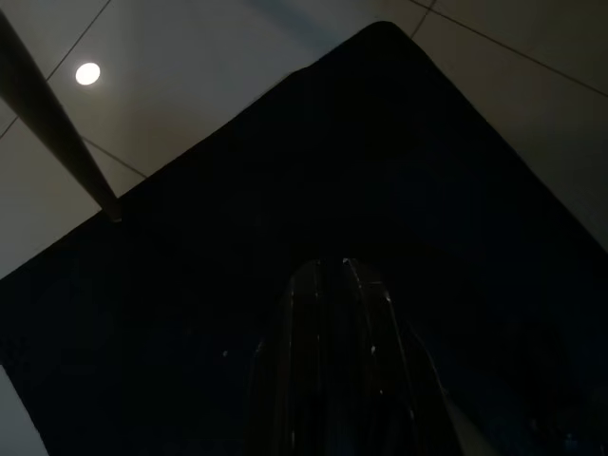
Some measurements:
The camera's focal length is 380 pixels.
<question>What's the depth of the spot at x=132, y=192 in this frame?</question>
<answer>approximately 72.2 cm</answer>
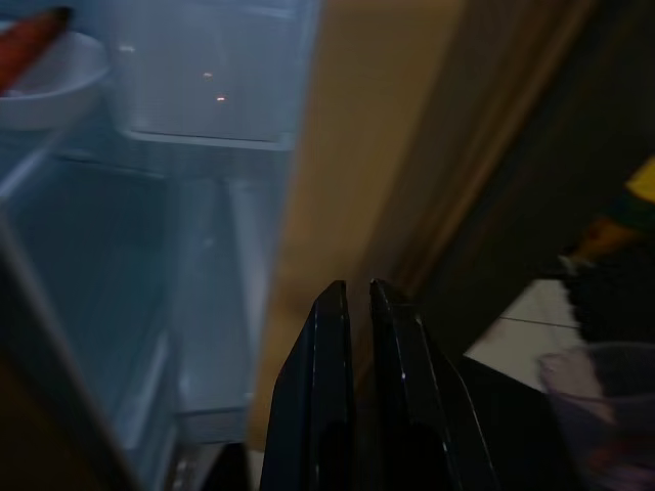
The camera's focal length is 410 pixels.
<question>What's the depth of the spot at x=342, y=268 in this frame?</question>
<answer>approximately 12.9 cm</answer>
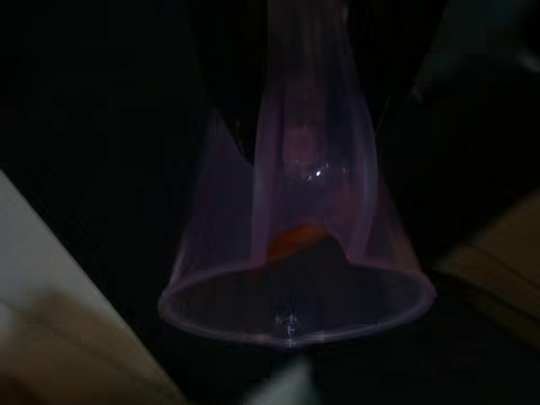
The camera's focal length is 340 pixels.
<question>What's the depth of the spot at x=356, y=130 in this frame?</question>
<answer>approximately 7.8 cm</answer>
